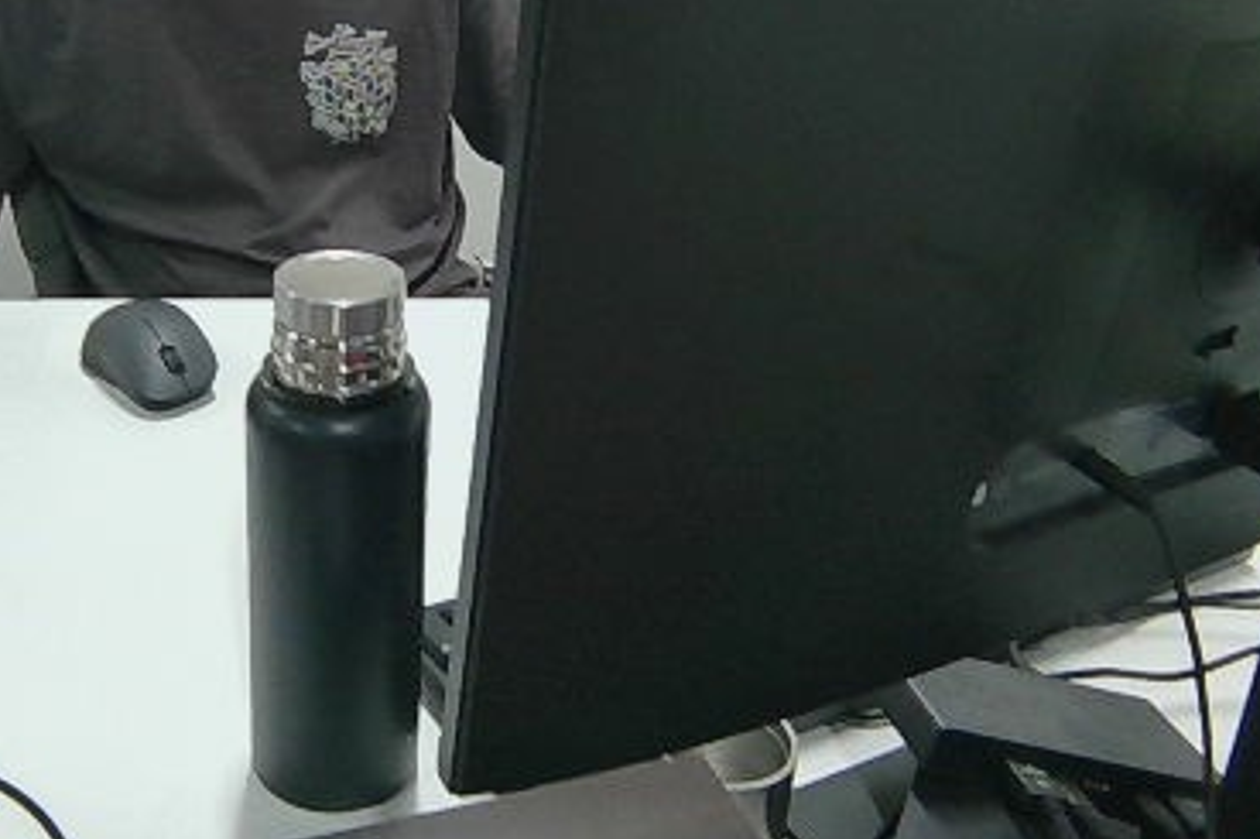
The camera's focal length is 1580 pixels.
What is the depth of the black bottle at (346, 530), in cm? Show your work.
True span ≈ 6.7 cm
Opposite edges: (248, 530), (422, 530)
Span in pixels = 422 - 248 = 174 px
Distance from the camera = focal length * true span / span in pixels = 1580 * 6.7 / 174 = 60.8 cm
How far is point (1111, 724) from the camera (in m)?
0.65
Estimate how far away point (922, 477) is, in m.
0.48
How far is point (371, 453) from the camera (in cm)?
57.8
